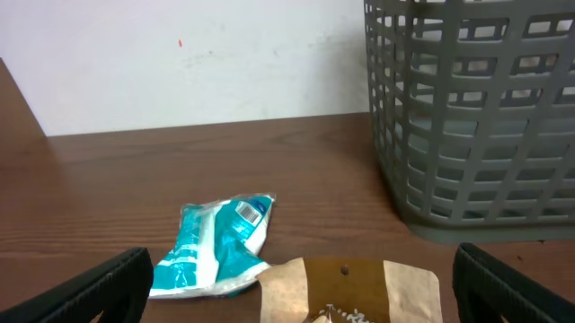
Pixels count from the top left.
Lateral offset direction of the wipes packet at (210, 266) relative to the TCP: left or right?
Left
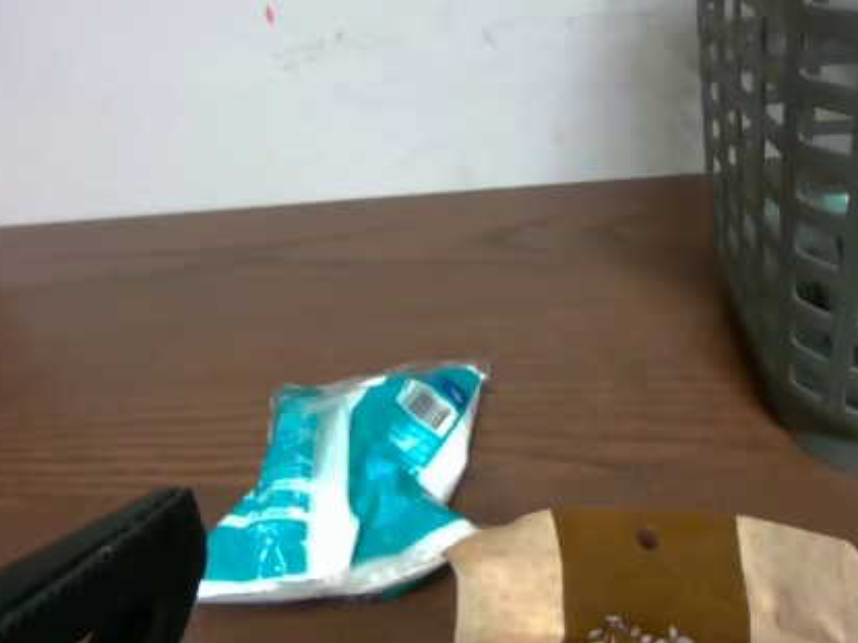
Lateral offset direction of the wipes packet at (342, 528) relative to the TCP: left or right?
Left
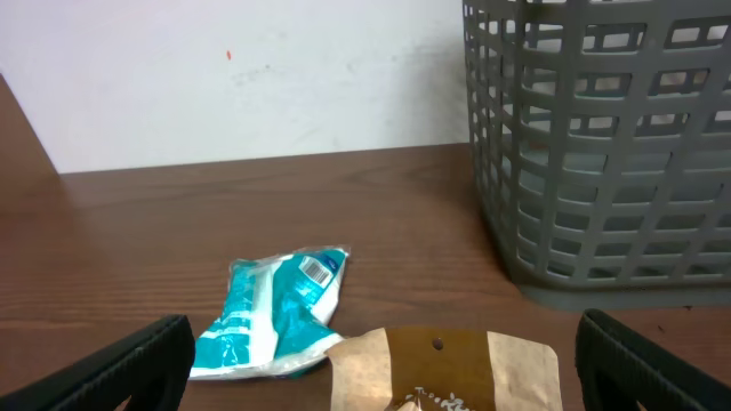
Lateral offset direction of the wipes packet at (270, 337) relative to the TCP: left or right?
Left
